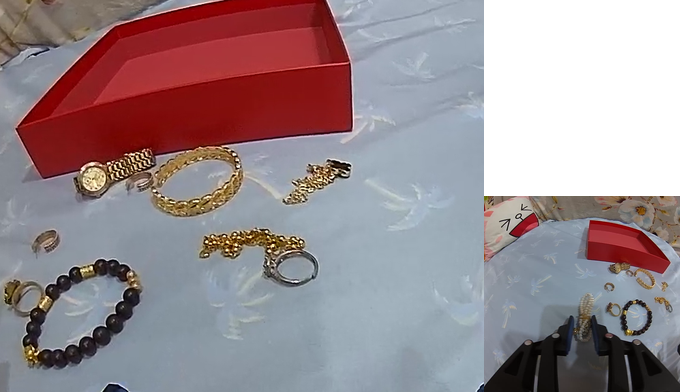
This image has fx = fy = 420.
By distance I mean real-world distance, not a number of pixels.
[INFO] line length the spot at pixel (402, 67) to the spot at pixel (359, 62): 3.9cm.
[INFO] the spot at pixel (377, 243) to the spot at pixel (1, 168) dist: 34.3cm.
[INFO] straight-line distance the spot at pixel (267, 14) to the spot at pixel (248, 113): 23.5cm.
